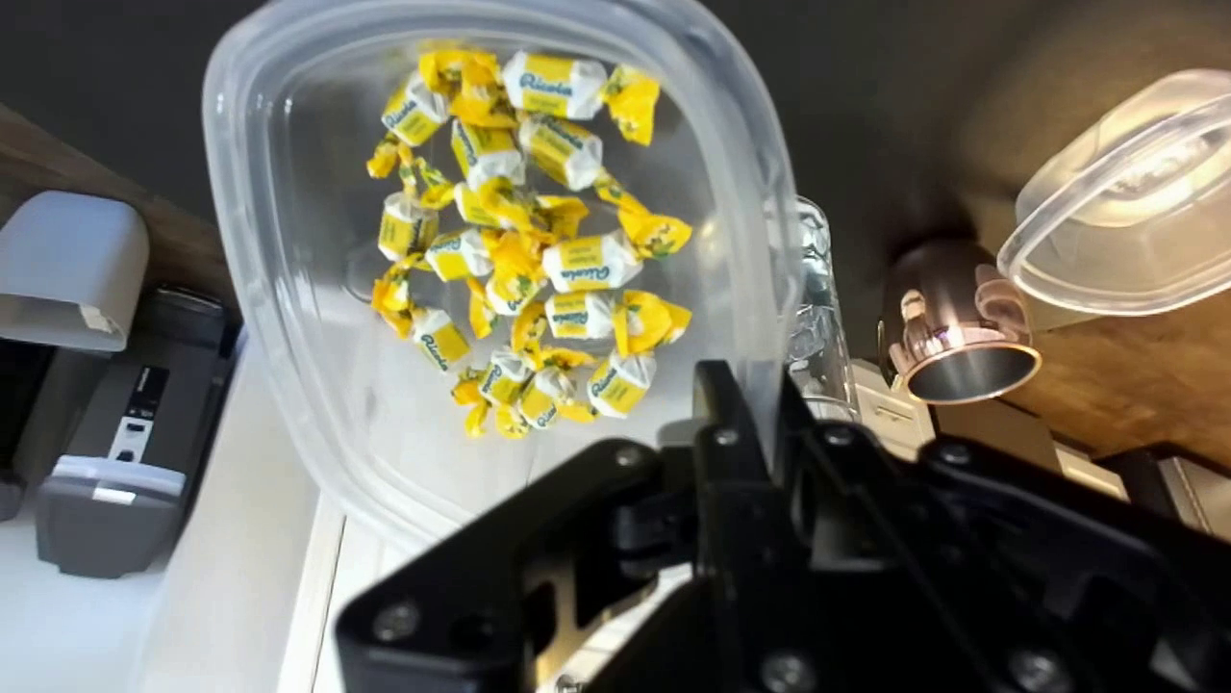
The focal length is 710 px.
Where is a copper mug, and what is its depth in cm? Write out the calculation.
Location: (962, 326)
Opposite edges: (928, 241), (979, 401)
Size in pixels = √((979 − 928)² + (401 − 241)²) = 168 px
Actual size ≈ 12.0 cm
Distance from the camera = focal length × actual size ÷ size in pixels = 710 × 12.0 ÷ 168 = 50.7 cm
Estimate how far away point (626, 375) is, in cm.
20.1
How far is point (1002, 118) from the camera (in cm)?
41.8
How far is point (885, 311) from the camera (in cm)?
53.3
